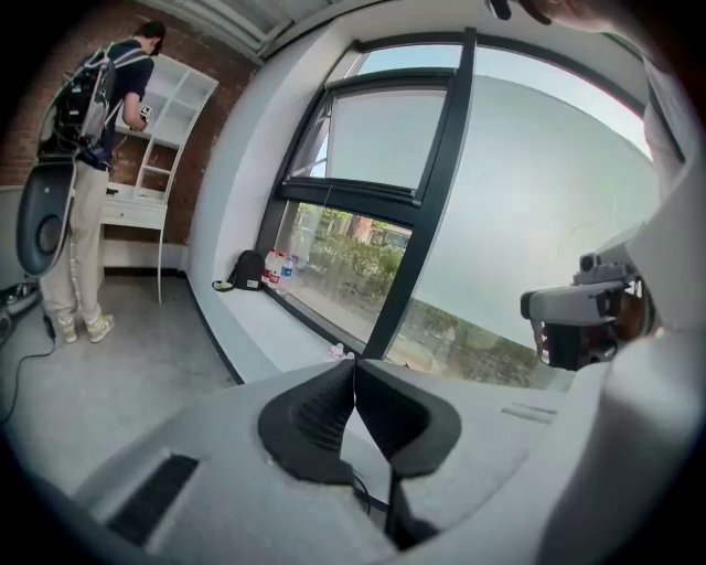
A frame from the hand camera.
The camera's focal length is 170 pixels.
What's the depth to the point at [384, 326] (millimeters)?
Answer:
580 millimeters.
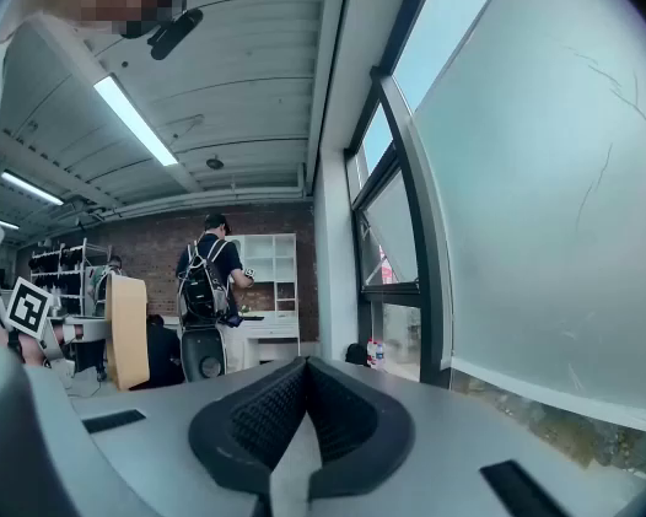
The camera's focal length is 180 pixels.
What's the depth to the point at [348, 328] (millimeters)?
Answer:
1579 millimeters.
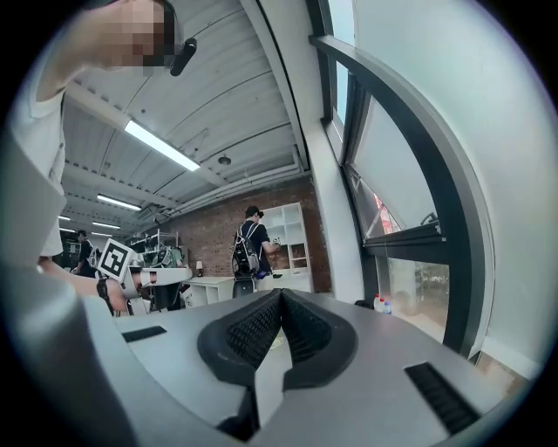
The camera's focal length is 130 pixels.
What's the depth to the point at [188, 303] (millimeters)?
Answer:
2145 millimeters.
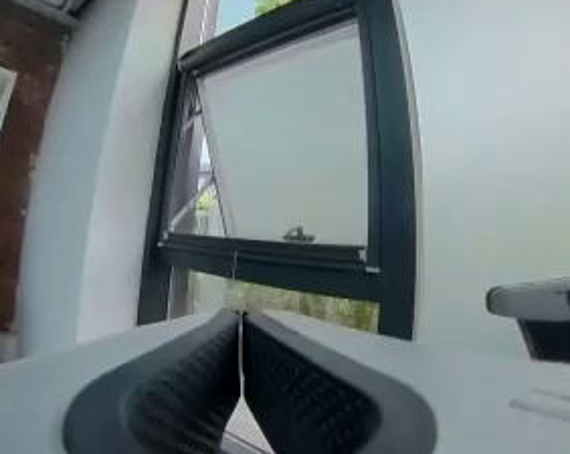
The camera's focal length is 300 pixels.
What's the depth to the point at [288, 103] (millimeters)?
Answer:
1049 millimeters.
